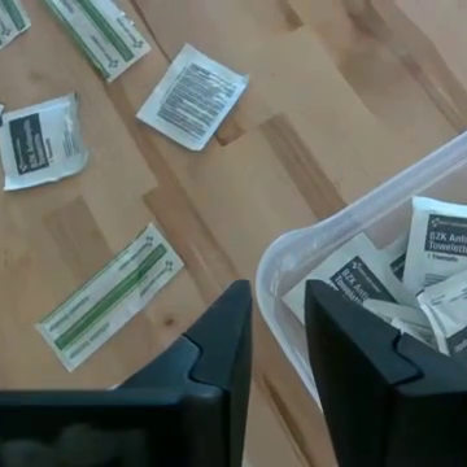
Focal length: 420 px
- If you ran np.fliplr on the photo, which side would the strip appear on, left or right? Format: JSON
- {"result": "right"}
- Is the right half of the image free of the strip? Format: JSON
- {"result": "yes"}
